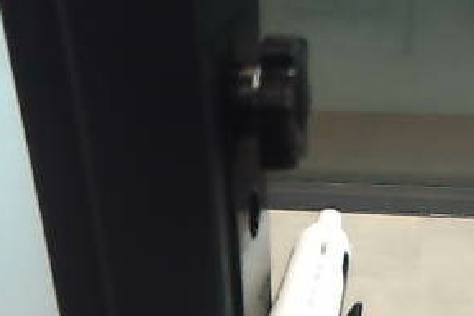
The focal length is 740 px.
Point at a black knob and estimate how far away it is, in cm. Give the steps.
Pixel: (271, 92)
Edges: (272, 36), (272, 169)
Size in pixels = 169 - 36 = 133 px
Real size ≈ 2.1 cm
Depth = focal length × real size / size in pixels = 740 × 2.1 / 133 = 11.7 cm
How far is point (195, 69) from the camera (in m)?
0.10
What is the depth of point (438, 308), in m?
1.56
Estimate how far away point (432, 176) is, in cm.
190.2
